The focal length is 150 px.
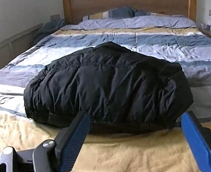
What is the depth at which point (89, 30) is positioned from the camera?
1.638 m

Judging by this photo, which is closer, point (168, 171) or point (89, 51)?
point (168, 171)

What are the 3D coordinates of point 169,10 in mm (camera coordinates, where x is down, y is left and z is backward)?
(-992, -813, -1717)

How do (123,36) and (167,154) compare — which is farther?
(123,36)

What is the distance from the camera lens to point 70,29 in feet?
5.784

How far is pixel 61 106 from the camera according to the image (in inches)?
16.42

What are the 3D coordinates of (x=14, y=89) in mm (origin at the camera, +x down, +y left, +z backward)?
(27, 490, -714)

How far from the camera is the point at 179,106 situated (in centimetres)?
38.0

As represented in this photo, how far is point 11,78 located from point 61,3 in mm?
1622

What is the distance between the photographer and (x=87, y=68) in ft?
1.492

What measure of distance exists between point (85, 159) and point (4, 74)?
85.1cm

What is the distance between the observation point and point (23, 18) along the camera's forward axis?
1.749 metres

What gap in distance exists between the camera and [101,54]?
0.494m

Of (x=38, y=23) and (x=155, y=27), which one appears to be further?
(x=38, y=23)

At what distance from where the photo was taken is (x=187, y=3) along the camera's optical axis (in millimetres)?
1605

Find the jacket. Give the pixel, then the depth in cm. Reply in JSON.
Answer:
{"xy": [110, 88], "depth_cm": 40.4}

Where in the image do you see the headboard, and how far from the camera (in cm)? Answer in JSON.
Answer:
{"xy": [127, 2], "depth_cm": 179.1}

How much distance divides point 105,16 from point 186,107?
1755mm

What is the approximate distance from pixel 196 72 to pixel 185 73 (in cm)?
6.4
